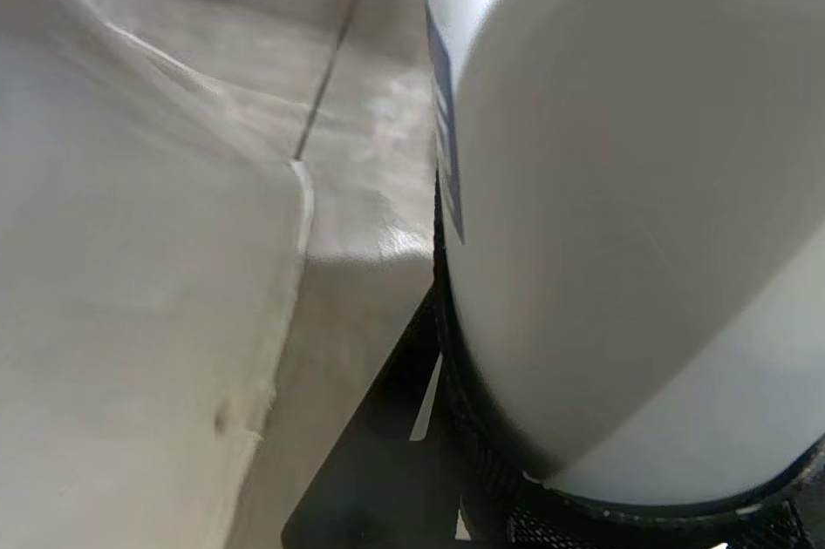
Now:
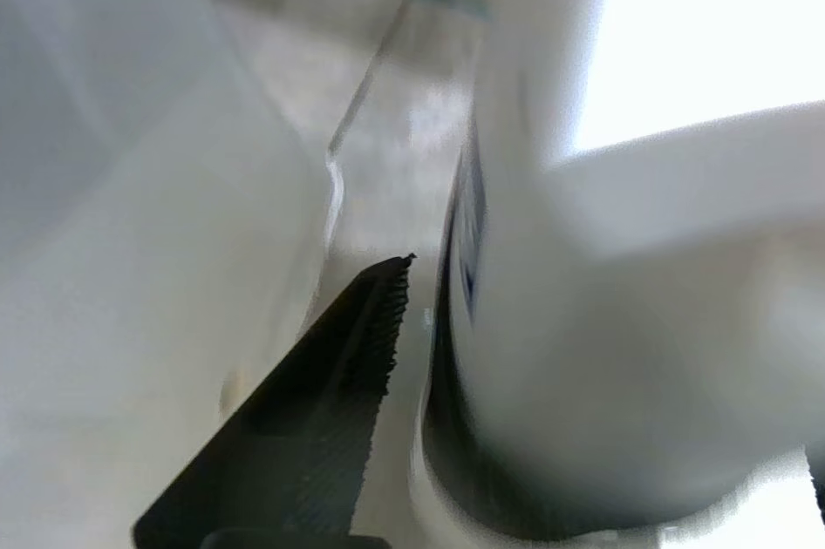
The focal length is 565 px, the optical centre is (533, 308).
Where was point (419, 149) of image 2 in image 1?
[385, 141]
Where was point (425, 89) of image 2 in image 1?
[387, 77]
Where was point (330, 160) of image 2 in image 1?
[296, 164]
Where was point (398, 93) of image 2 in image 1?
[361, 83]
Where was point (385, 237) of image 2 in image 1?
[360, 238]
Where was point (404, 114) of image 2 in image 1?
[367, 106]
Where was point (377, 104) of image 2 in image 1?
[339, 97]
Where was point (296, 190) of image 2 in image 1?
[267, 199]
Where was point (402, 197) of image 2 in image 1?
[371, 196]
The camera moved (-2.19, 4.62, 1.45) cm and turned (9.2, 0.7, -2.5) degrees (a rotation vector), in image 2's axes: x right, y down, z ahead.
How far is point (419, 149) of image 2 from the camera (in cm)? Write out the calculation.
Same point in image 1: (385, 141)
Lens distortion: small
Without the rotation = (385, 141) rotated by (-9.2, -0.7, 2.5) degrees = (388, 229)
Parallax in y = 229 − 149 = 80 px
Pixels from centre = 229 − 308 = -79 px
Depth = (focal length × move down − pixels from centre × move ahead) ÷ parallax = (565 × 4.62 − (-79) × 1.45) ÷ 80 = (2610.3 − (-114.55)) ÷ 80 = 2724.85 ÷ 80 = 34.1 cm
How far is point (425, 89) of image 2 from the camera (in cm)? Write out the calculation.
Same point in image 1: (387, 77)
Lens distortion: small
Without the rotation = (387, 77) rotated by (-9.2, -0.7, 2.5) degrees = (395, 171)
Parallax in y = 171 − 89 = 82 px
Pixels from centre = 171 − 308 = -137 px
Depth = (focal length × move down − pixels from centre × move ahead) ÷ parallax = (565 × 4.62 − (-137) × 1.45) ÷ 82 = (2610.3 − (-198.65)) ÷ 82 = 2808.95 ÷ 82 = 34.3 cm
